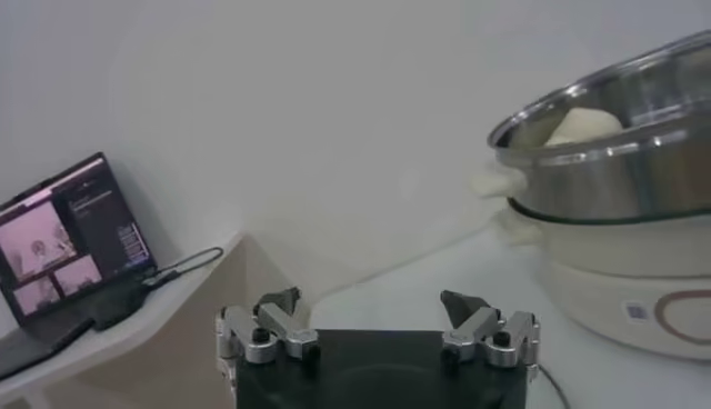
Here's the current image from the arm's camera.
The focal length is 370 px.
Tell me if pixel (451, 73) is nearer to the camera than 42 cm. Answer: no
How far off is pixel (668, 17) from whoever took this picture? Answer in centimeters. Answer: 59.1 cm.
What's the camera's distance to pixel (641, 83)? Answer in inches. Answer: It's 17.3 in away.
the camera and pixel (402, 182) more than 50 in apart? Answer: no
